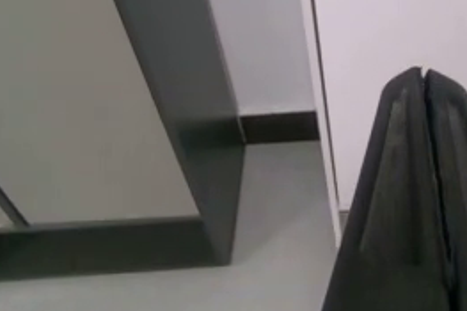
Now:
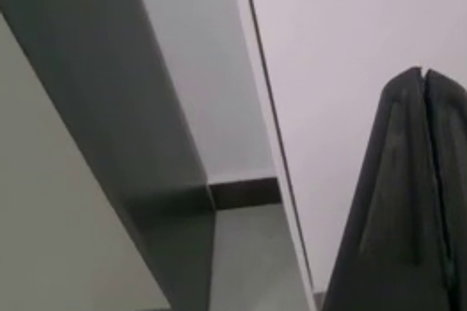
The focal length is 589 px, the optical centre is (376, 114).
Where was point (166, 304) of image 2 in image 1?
[196, 212]
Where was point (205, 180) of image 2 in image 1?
[236, 111]
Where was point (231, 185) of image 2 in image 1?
[263, 118]
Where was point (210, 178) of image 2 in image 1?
[241, 110]
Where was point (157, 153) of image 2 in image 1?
[195, 62]
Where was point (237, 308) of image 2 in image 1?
[263, 233]
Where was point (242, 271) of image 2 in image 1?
[269, 200]
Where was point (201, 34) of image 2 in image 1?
out of view
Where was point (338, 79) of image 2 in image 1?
out of view
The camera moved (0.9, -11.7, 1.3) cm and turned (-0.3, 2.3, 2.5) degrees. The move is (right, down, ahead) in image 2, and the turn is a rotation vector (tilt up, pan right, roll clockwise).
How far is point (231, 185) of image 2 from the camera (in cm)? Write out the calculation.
Same point in image 1: (263, 118)
Lens distortion: small
Corrected for the turn = (263, 118) rotated by (0.3, -2.3, -2.5) degrees = (239, 120)
Parallax in y = 120 - 185 = -65 px
Pixels from centre = 120 - 114 = 6 px
Depth = (focal length · move down - pixels from centre · move ahead) / parallax = (589 · (-11.7) - 6 · 1.3) / (-65) = (-6891.3 - 7.8) / (-65) = -6899.1 / (-65) = 106.1 cm
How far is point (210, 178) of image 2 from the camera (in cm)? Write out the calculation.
Same point in image 1: (241, 110)
Lens distortion: small
Corrected for the turn = (241, 110) rotated by (0.3, -2.3, -2.5) degrees = (216, 113)
Parallax in y = 113 - 178 = -65 px
Pixels from centre = 113 - 114 = -1 px
Depth = (focal length · move down - pixels from centre · move ahead) / parallax = (589 · (-11.7) - (-1) · 1.3) / (-65) = (-6891.3 - (-1.3)) / (-65) = -6890 / (-65) = 106.0 cm
